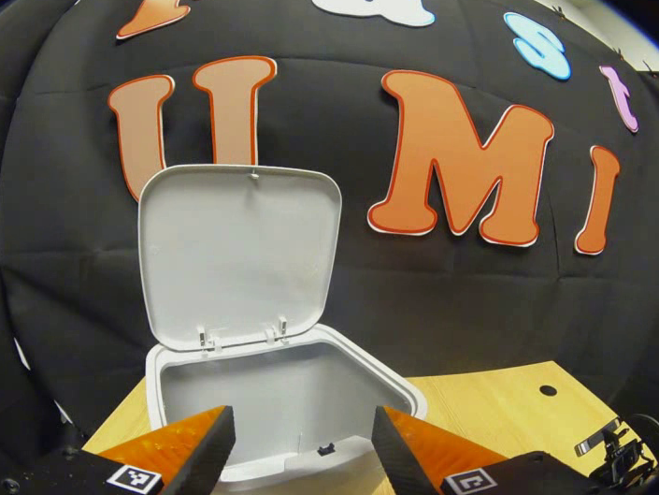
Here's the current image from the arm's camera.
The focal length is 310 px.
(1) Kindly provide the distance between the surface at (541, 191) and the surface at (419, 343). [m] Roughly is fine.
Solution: 0.46m
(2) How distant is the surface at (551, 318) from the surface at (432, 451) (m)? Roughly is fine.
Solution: 0.79m
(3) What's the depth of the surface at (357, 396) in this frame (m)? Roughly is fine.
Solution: 0.33m
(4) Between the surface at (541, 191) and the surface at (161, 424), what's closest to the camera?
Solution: the surface at (161, 424)
